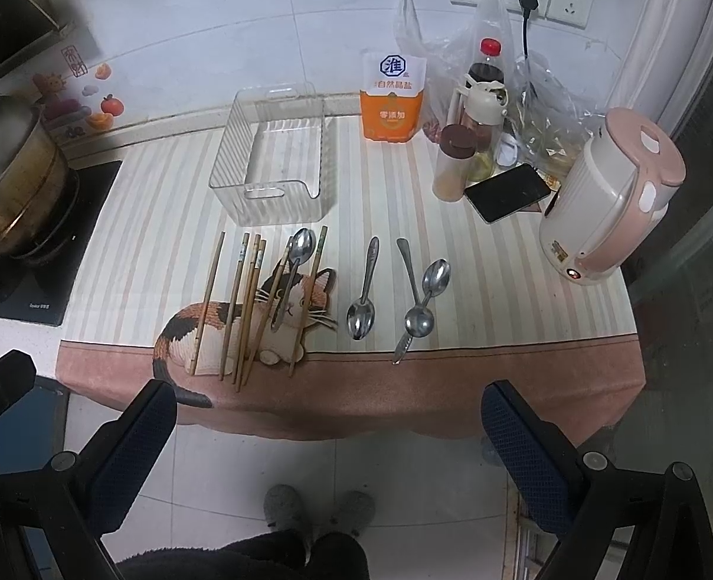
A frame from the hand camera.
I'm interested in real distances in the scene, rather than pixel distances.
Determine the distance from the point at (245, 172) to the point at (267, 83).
Around 19.1 cm.
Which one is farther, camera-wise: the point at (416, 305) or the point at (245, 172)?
The point at (245, 172).
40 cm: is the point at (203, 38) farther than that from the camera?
Yes.
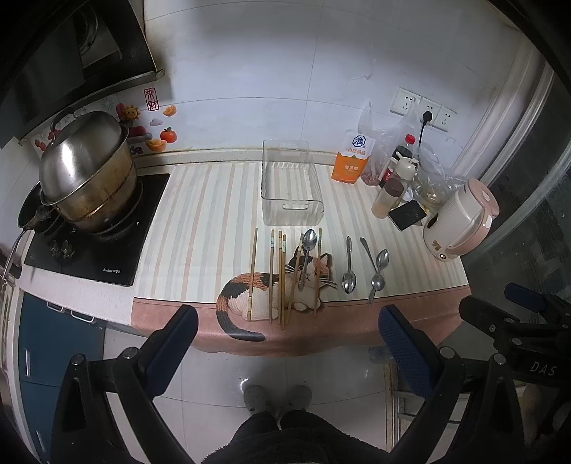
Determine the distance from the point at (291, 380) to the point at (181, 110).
Around 130.9 cm.
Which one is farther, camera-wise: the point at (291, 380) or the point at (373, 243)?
The point at (291, 380).
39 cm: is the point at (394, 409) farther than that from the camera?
Yes.
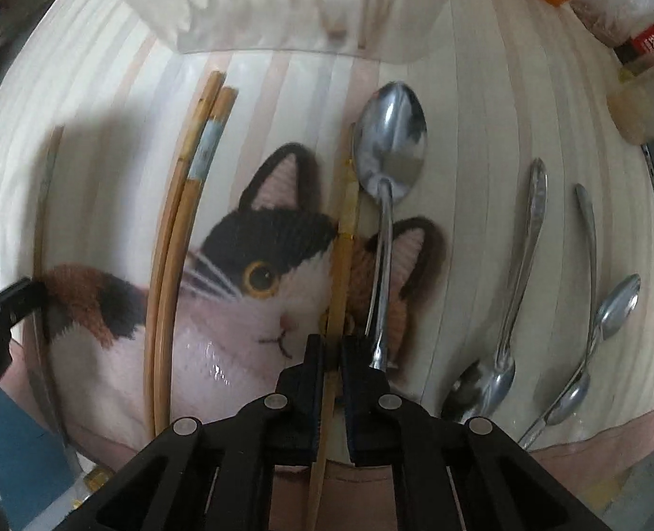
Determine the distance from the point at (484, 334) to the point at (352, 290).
Around 7.3 cm.
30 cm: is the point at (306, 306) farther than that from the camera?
No.
